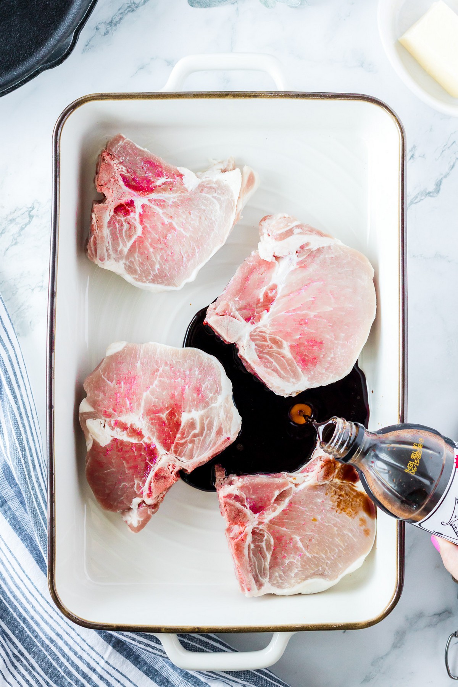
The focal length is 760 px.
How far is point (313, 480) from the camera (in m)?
0.52
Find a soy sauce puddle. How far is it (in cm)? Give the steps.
Location: (270, 415)
Edge pixels: (184, 346), (366, 426)
Size in the image = √((366 − 184)² + (426 − 346)²) = 199 px
Real size ≈ 14.2 cm
Depth = focal length × real size ÷ size in the image = 760 × 14.2 ÷ 199 = 54.2 cm
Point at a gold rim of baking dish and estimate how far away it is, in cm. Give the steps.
Location: (50, 354)
Edge pixels: (202, 631), (239, 95)
Size in the image = √((239 − 202)² + (631 − 95)²) = 537 px
Real size ≈ 35.0 cm
Depth = focal length × real size ÷ size in the image = 760 × 35.0 ÷ 537 = 49.5 cm
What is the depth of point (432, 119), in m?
0.57
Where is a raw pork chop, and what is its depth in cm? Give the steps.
Location: (152, 422)
Edge pixels: (104, 508), (195, 348)
Size in the image = √((195 − 104)² + (508 − 348)²) = 184 px
Real size ≈ 12.6 cm
Depth = focal length × real size ÷ size in the image = 760 × 12.6 ÷ 184 = 52.0 cm
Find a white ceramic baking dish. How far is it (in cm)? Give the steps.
Location: (102, 310)
Edge pixels: (171, 657), (258, 59)
Size in the image = √((258 − 171)² + (657 − 59)²) = 604 px
Real size ≈ 42.1 cm
Depth = focal length × real size ÷ size in the image = 760 × 42.1 ÷ 604 = 53.0 cm
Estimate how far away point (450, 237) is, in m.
0.57
